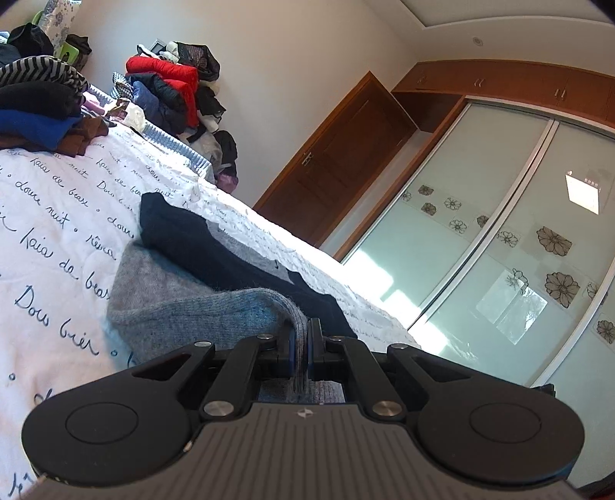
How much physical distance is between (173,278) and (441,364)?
0.31 metres

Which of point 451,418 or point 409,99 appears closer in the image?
point 451,418

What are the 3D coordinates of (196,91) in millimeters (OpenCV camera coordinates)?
(-751, -1165, 1663)

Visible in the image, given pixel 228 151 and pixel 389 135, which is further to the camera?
pixel 389 135

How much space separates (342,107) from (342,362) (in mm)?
2915

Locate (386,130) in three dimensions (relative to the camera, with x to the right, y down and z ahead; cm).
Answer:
(89.7, -138.2, 282.3)

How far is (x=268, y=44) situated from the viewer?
2060mm

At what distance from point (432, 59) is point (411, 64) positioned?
0.939 ft

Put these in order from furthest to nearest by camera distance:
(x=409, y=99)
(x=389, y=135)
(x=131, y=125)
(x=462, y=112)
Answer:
(x=389, y=135), (x=409, y=99), (x=462, y=112), (x=131, y=125)

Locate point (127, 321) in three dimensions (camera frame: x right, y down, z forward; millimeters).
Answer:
(-128, 46, 176)

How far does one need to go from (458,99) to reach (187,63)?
2.12 m

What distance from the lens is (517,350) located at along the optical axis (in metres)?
0.93

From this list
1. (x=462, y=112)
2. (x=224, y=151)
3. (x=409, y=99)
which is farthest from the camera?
(x=409, y=99)

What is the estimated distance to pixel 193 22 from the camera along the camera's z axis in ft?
5.69

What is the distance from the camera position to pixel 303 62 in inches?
88.40

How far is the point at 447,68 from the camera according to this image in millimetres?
2059

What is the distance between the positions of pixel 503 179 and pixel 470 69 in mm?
1362

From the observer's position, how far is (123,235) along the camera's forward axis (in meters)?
0.31

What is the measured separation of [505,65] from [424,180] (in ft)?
4.47

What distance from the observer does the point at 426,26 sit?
185.4cm

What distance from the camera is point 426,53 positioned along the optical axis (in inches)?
89.53

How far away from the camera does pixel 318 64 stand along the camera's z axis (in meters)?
2.29

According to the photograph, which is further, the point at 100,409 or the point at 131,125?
the point at 131,125
